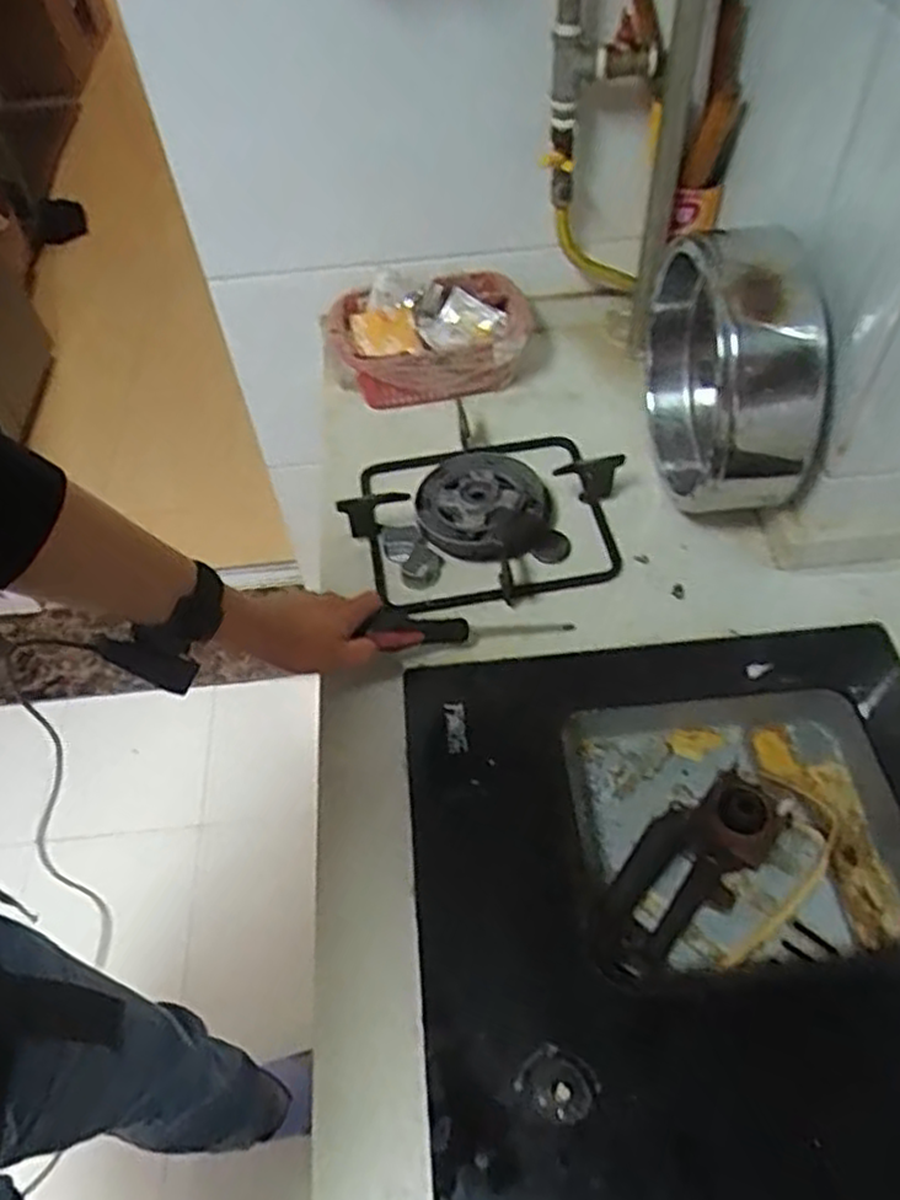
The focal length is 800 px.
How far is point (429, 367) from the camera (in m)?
0.89
